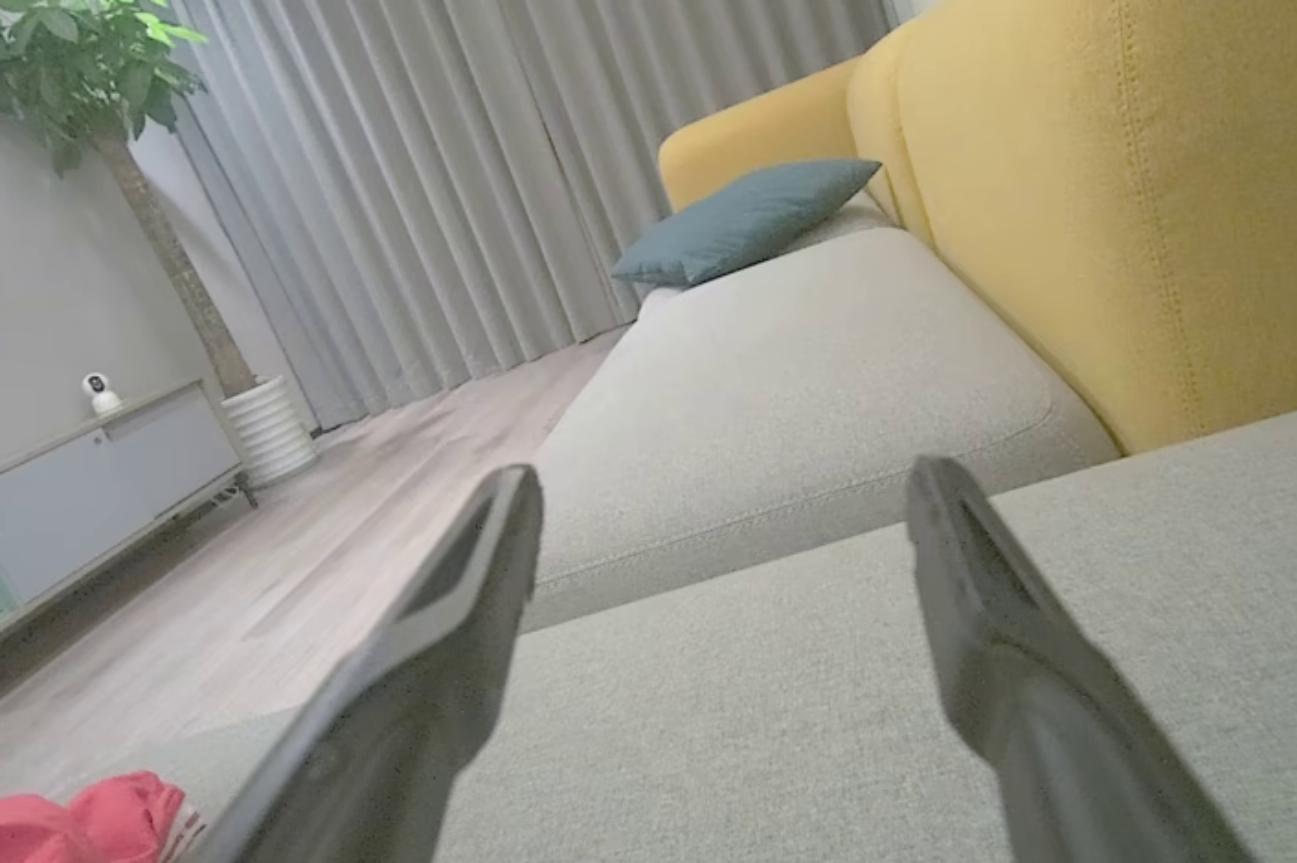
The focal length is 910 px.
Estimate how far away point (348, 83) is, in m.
3.770
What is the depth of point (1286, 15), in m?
0.491
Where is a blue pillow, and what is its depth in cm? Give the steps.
Pixel: (732, 232)
Opposite edges: (638, 282), (860, 160)
Apparent size = √((860 - 638)² + (282 - 160)²) = 253 px
Real size ≈ 51.5 cm
Depth = focal length · real size / apparent size = 910 · 51.5 / 253 = 185.2 cm
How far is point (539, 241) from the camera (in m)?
3.909
